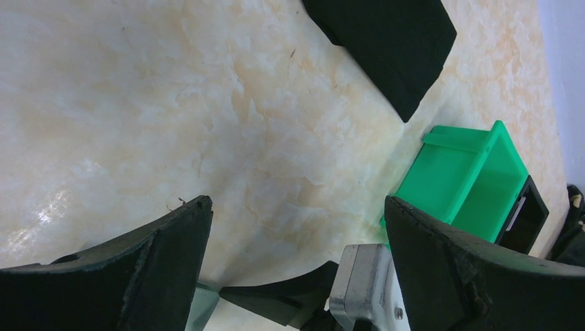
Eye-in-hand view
Estimate the distance from the fingertips to the black cloth @ [397, 34]. Roughly is fine. Don't use digits.
=> Twenty-four centimetres
lateral offset of the green bin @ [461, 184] from the gripper fingers? Roughly is fine. Don't use digits.
=> Seventeen centimetres to the right
Distance the end effector must still advance to draw even with the green bin? Roughly is fine. Don't use digits.
=> Ten centimetres
